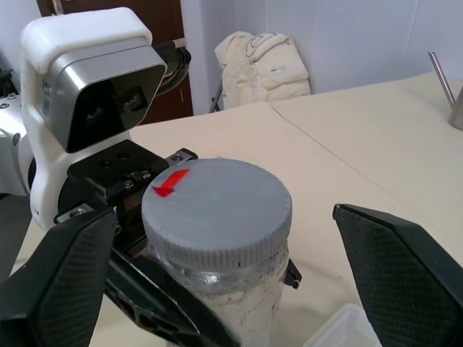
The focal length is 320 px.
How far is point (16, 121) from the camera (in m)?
0.181
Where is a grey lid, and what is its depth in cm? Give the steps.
Position in the image: (224, 220)
Edges: (142, 214), (291, 214)
Size in the image = 291 - 142 = 149 px
Real size ≈ 4.7 cm
Depth = focal length · real size / size in the image = 320 · 4.7 / 149 = 10.1 cm
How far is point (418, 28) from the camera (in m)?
0.766
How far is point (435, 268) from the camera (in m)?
0.062
